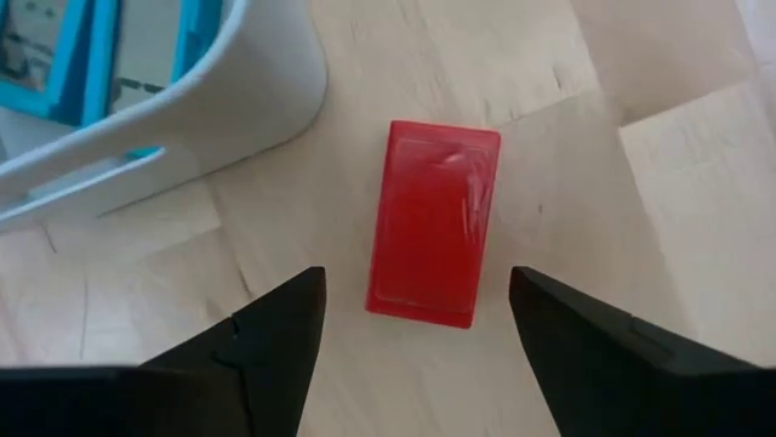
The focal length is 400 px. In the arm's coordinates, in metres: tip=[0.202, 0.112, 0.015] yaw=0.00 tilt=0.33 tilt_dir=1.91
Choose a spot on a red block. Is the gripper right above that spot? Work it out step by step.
Red block: pixel (433, 222)
Spot straight below the gripper: (424, 278)
Gap right in the picture ≈ 0.003 m
Gap up in the picture ≈ 0.017 m
Picture right, in the arm's axes = (cos(yaw), sin(yaw)) = (cos(0.00), sin(0.00)) = (1.000, 0.000)
Picture up, in the arm's axes = (-sin(yaw), cos(yaw)) = (0.000, 1.000)
Move = gap right × picture right + gap up × picture up = 0.003 × (1.000, 0.000) + 0.017 × (0.000, 1.000) = (0.003, 0.017) m
Goal = tip + move = (0.202, 0.112) + (0.003, 0.017) = (0.205, 0.129) m
Length of the move = √(0.003² + 0.017²) = 0.017 m
Lined up (within 0.02 m)? 0.017 < 0.02, so yes
